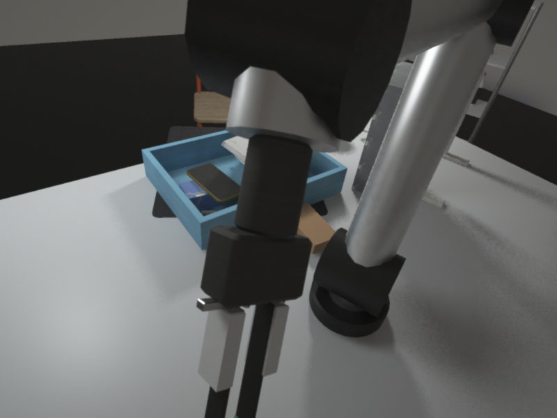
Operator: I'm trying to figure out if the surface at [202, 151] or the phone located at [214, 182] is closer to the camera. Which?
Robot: The phone located at [214, 182]
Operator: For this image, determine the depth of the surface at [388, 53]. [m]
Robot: ~0.235 m
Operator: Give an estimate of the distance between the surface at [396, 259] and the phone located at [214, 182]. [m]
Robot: ~0.435 m
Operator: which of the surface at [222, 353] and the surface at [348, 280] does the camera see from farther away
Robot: The surface at [348, 280]
